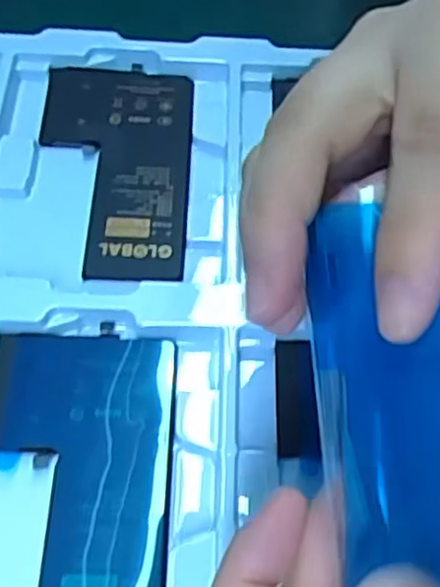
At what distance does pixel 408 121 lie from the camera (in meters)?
0.146

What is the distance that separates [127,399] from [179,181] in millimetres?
98

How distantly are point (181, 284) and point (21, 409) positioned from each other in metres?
0.073

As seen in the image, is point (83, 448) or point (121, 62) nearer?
point (83, 448)

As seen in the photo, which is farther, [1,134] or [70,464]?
[1,134]

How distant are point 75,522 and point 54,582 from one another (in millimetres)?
19

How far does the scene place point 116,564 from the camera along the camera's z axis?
0.693 feet

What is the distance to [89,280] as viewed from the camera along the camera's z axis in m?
0.264

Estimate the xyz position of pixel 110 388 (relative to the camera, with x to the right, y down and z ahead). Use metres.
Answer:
(-0.039, 0.034, 0.239)

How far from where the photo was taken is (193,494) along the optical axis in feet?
0.735

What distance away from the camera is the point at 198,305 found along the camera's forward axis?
0.248 m

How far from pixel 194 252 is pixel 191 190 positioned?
0.030 m

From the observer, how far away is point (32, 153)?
290 mm

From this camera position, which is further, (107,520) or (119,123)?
(119,123)

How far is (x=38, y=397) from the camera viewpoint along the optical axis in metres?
0.239

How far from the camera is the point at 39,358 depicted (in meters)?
0.246

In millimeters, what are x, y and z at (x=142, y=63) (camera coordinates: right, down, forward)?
(-36, -107, 315)

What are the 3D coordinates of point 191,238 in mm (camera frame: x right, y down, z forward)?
(-11, -22, 270)

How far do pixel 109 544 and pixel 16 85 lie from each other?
0.209m

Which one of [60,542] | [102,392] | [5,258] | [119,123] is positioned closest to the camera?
[60,542]

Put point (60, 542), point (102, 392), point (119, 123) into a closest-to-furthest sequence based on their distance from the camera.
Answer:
point (60, 542), point (102, 392), point (119, 123)

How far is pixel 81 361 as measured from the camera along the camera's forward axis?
0.245 m

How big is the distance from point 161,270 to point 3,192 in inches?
2.99
